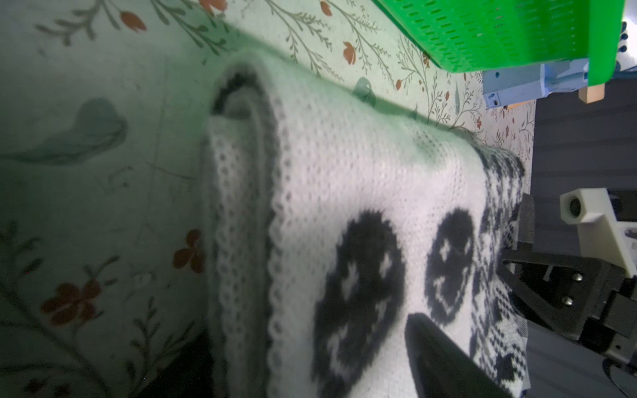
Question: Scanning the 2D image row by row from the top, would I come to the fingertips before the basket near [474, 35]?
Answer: no

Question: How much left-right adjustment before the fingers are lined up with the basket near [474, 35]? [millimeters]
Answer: right 98

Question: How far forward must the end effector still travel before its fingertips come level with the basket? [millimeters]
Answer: 106

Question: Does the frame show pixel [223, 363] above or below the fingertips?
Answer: below

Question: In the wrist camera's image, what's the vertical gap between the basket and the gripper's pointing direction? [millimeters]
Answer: up 110

